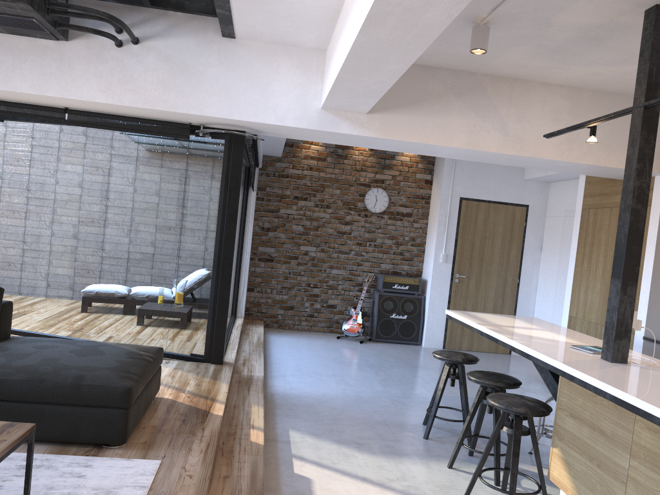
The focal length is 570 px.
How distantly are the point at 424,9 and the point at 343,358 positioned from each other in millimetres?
4873

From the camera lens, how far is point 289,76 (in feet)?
14.6

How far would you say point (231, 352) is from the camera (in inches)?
217

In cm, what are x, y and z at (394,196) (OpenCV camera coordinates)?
(94, -87, 826)

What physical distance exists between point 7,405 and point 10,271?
114 inches

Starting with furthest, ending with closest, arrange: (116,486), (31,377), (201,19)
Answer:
(201,19), (31,377), (116,486)

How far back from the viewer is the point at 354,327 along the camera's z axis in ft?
25.8

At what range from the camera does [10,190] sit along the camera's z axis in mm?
5377

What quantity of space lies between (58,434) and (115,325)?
2.34 metres

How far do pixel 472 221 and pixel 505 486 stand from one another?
494cm

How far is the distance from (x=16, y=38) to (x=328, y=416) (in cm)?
370

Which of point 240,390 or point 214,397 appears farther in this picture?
point 240,390

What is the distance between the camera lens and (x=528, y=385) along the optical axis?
20.7 ft

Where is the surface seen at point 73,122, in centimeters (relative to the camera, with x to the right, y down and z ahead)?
(-212, -111, 474)

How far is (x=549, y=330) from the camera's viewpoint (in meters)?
4.21

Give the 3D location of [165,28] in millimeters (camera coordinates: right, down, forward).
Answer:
(-1243, -1730, 4332)

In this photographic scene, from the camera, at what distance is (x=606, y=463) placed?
2.56m

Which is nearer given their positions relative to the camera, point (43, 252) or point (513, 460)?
point (513, 460)

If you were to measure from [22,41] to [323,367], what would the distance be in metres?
4.06

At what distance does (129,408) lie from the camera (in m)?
3.04

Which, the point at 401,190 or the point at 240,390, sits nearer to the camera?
the point at 240,390

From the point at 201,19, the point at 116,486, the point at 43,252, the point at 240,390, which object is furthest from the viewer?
the point at 43,252

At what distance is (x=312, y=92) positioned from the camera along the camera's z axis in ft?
14.7
